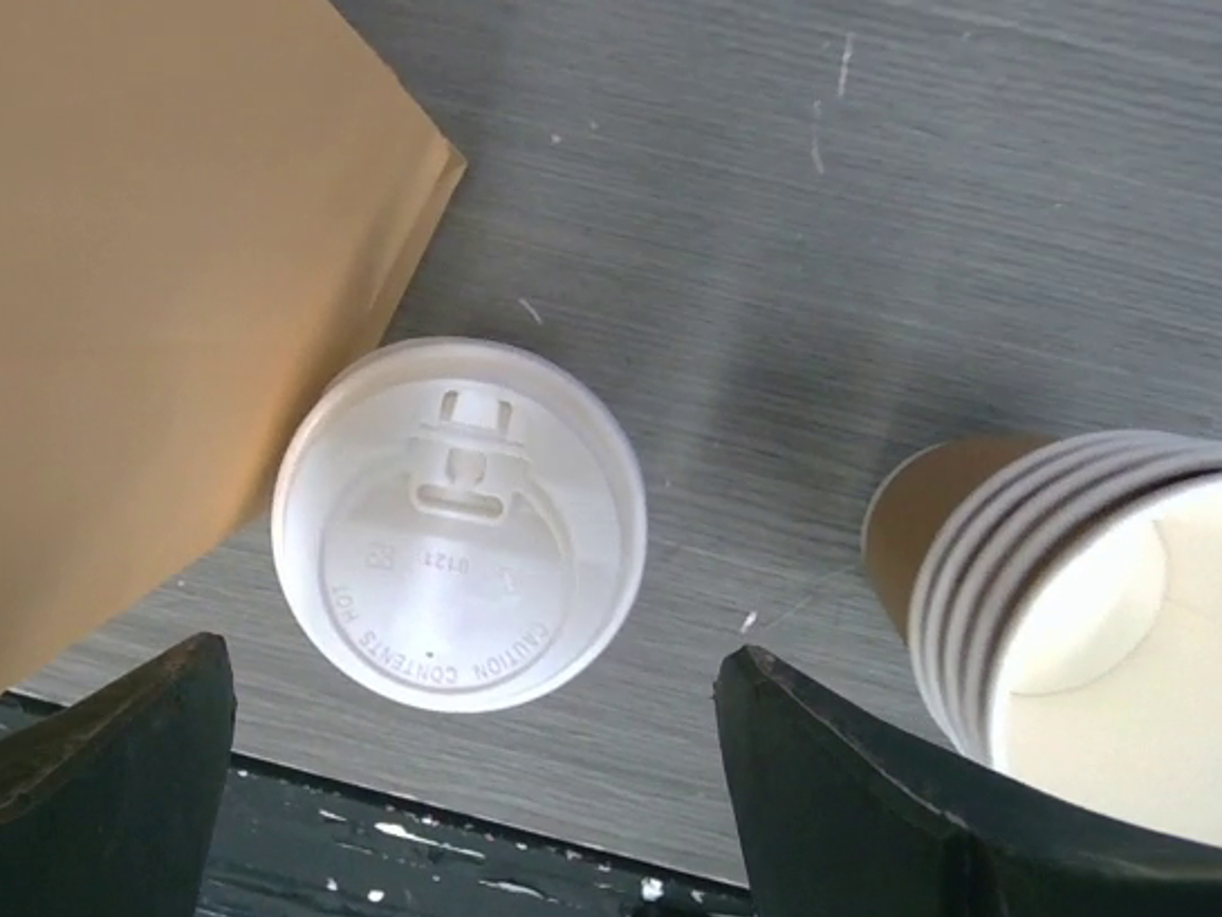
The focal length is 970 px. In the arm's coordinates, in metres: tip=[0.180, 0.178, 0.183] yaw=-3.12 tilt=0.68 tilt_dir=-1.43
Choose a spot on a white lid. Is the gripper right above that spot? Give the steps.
White lid: at (460, 528)
Spot straight below the gripper: (510, 564)
Gap right in the picture ≈ -0.011 m
Gap up in the picture ≈ 0.008 m
Picture right, in the arm's axes = (cos(yaw), sin(yaw)) = (cos(-3.12), sin(-3.12)) = (-1.000, -0.022)
Picture up, in the arm's axes = (-sin(yaw), cos(yaw)) = (0.022, -1.000)
Move = gap right × picture right + gap up × picture up = -0.011 × (-1.000, -0.022) + 0.008 × (0.022, -1.000) = (0.011, -0.008) m
Target = tip + move = (0.180, 0.178) + (0.011, -0.008) = (0.191, 0.170) m
Length of the move = √(0.011² + (-0.008)²) = 0.014 m
Lined up (within 0.02 m)? 0.014 < 0.02, so yes
